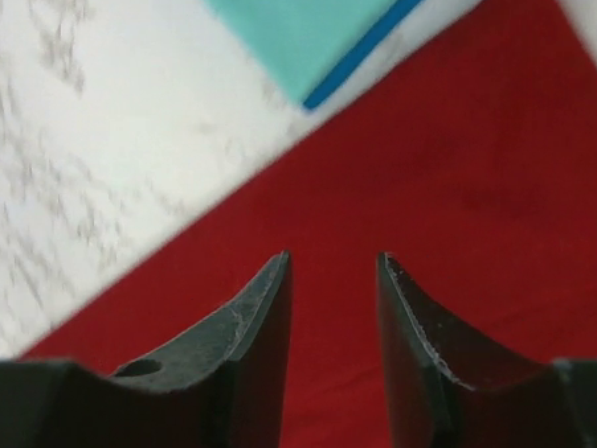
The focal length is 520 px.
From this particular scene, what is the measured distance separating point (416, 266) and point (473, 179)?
0.052m

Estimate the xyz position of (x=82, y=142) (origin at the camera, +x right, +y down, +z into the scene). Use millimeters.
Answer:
(-146, -56, 360)

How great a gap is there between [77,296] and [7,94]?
0.518 ft

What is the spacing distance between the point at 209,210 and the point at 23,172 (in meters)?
0.178

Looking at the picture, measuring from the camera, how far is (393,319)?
107 millimetres

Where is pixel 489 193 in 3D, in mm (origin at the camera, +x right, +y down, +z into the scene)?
(85, -14, 226)

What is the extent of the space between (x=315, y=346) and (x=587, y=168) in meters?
0.168

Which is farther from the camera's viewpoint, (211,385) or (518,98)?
(518,98)

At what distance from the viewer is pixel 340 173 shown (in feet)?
0.848

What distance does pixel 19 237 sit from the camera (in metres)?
0.420

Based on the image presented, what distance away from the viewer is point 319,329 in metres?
0.288

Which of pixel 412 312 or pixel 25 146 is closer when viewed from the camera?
pixel 412 312

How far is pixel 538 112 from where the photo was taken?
209 mm

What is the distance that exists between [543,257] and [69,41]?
12.53 inches

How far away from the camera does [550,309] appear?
8.91 inches

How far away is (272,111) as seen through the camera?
280 millimetres

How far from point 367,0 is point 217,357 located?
0.575 ft

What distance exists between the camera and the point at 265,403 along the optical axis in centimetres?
10.0

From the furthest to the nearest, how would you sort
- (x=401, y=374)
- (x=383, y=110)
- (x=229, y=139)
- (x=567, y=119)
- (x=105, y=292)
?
(x=105, y=292)
(x=229, y=139)
(x=383, y=110)
(x=567, y=119)
(x=401, y=374)

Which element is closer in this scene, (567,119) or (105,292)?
(567,119)

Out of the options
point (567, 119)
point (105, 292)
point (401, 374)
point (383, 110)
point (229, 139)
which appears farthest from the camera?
point (105, 292)

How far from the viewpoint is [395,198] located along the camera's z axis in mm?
248

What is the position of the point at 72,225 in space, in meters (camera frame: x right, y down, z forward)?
(-0.162, 0.000, 0.384)
